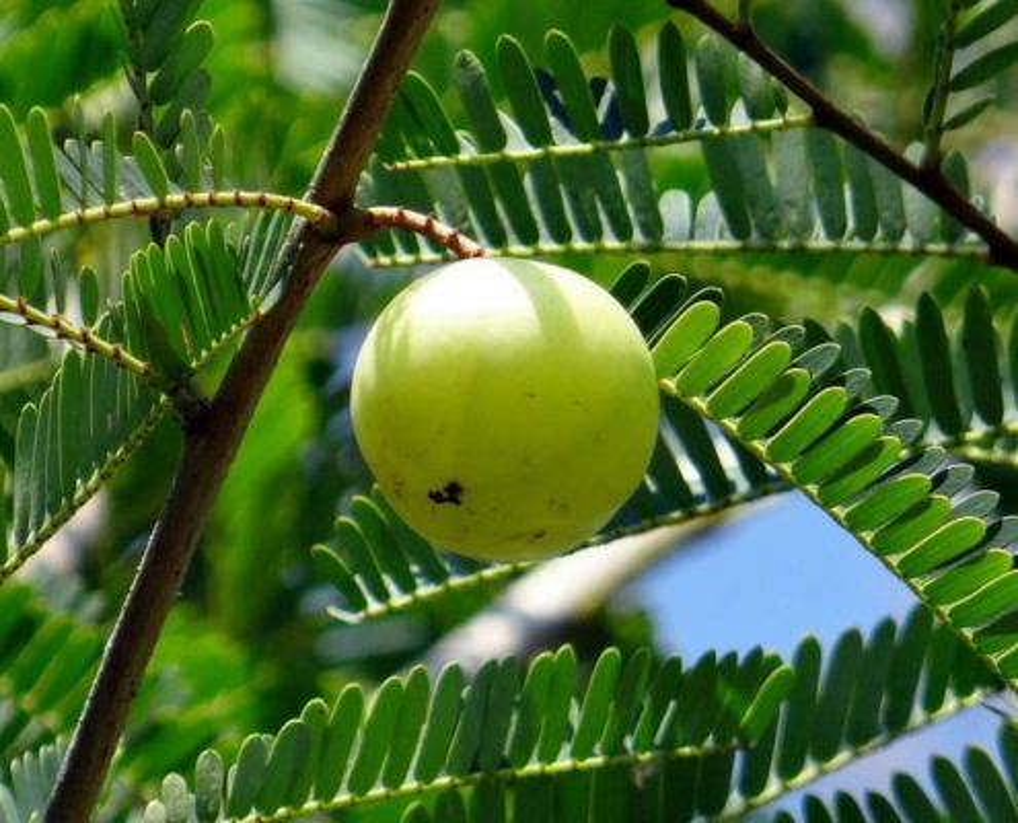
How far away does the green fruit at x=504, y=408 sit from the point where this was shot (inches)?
~12in.
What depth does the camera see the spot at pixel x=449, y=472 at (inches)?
~12in.
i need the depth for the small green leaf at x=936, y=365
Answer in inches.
~15in.
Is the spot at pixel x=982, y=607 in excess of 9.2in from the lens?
Yes.
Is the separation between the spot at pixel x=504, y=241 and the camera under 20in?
Yes.
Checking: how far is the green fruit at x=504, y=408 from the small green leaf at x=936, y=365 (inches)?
~4in.
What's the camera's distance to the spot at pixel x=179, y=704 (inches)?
~16in.
